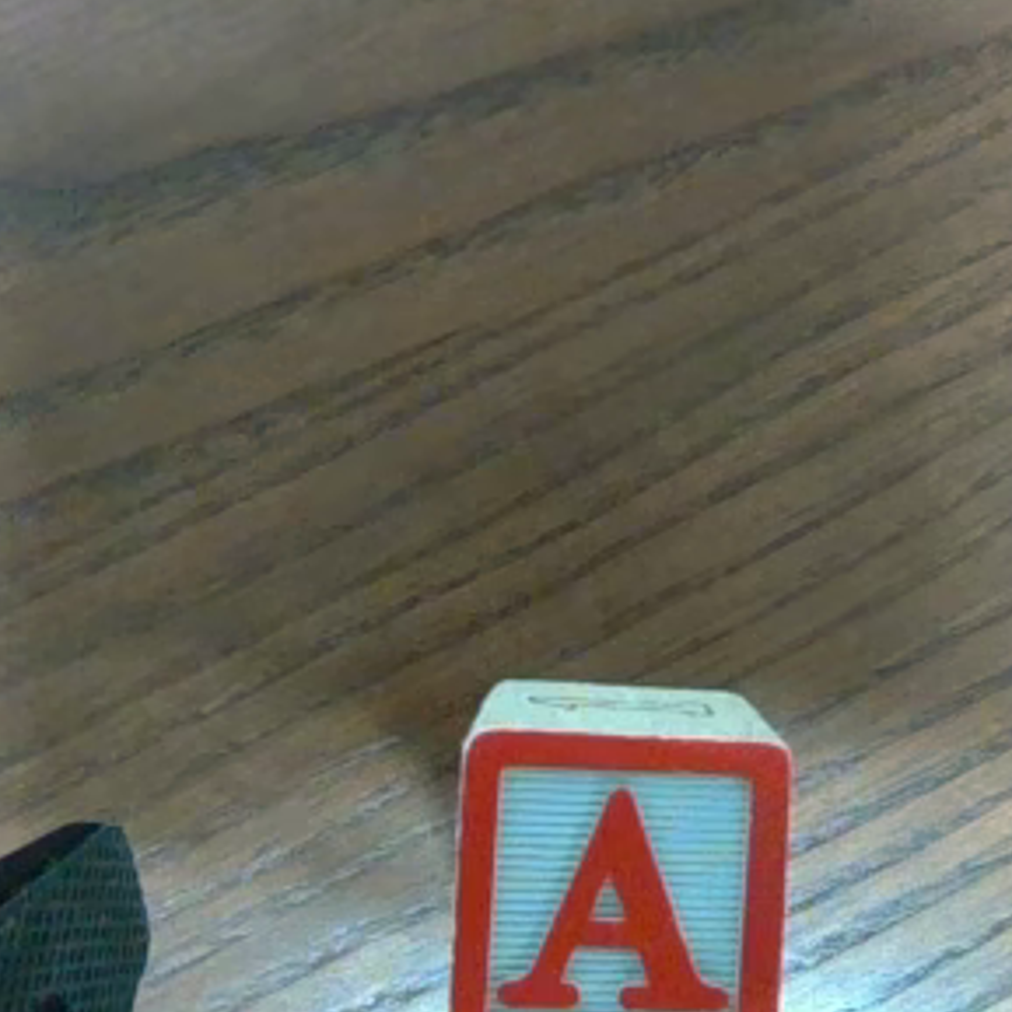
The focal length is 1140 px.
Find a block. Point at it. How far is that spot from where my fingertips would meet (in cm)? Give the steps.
Where the fingertips would meet: pixel (641, 887), depth: about 9.5 cm
Block: pixel (625, 786), depth: about 10.0 cm
Ahead = object depth - fingertip depth = 10.0 - 9.5 = 0.5 cm
Right of the fingertips: about -0.1 cm
Down from the fingertips: about -0.7 cm
Straight-line distance = sqrt(ahead^2 + right^2 + down^2) = sqrt(0.5^2 + (-0.1)^2 + (-0.7)^2) = 0.9 cm
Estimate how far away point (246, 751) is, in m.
0.128
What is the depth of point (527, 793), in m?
0.099
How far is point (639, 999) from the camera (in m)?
0.099
